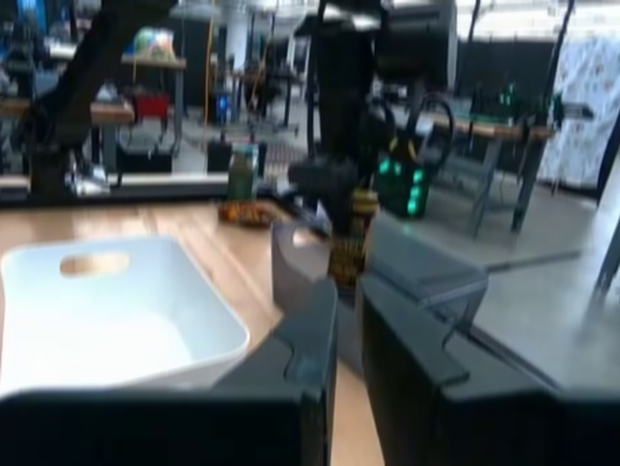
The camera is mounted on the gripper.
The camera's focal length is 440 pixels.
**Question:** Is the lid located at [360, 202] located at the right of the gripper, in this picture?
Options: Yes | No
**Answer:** Yes

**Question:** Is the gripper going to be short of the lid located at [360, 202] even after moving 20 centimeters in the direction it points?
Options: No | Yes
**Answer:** Yes

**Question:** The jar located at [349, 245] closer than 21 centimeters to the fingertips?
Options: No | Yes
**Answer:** No

